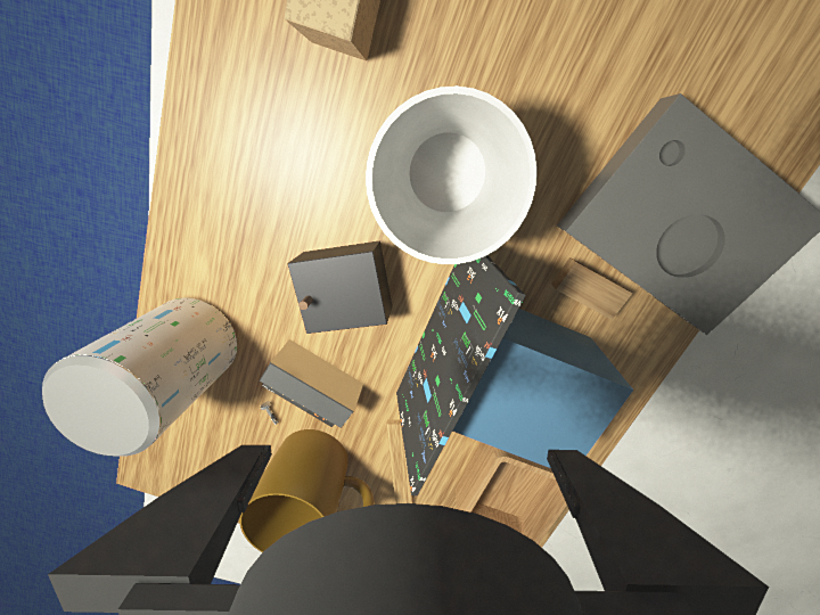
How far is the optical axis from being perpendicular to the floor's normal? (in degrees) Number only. 69
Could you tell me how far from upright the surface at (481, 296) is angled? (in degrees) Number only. 12
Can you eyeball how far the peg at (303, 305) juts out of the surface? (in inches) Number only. 0.5
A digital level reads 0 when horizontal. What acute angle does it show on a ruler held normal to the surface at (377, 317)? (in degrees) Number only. 90
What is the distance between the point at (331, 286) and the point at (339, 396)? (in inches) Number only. 3.7
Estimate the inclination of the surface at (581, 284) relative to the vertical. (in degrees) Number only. 90
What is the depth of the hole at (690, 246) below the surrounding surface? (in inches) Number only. 0.3
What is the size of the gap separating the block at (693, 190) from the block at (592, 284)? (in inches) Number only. 0.3
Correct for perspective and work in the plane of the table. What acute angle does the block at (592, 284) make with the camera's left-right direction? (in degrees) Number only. 27
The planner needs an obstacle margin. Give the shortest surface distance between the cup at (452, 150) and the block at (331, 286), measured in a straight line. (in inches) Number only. 1.4
